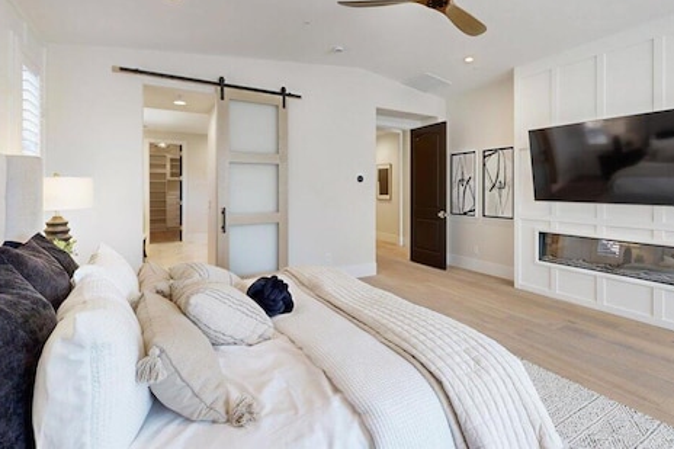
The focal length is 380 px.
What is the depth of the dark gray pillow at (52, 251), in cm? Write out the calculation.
Edges: (32, 235), (76, 269)
Real span ≈ 27.2 cm
Apparent span = √((76 - 32)² + (269 - 235)²) = 56 px
Depth = focal length × real span / apparent span = 380 × 27.2 / 56 = 184.6 cm
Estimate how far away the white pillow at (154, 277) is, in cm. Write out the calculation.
Edges: (143, 263), (168, 297)
Real span ≈ 23.4 cm
Apparent span = √((168 - 143)² + (297 - 263)²) = 42 px
Depth = focal length × real span / apparent span = 380 × 23.4 / 42 = 211.7 cm
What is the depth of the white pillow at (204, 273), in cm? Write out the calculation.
Edges: (168, 272), (239, 278)
Real span ≈ 40.6 cm
Apparent span = √((239 - 168)² + (278 - 272)²) = 71 px
Depth = focal length × real span / apparent span = 380 × 40.6 / 71 = 217.3 cm
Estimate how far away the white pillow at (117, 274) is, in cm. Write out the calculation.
Edges: (93, 252), (139, 295)
Real span ≈ 30.8 cm
Apparent span = √((139 - 93)² + (295 - 252)²) = 63 px
Depth = focal length × real span / apparent span = 380 × 30.8 / 63 = 185.8 cm
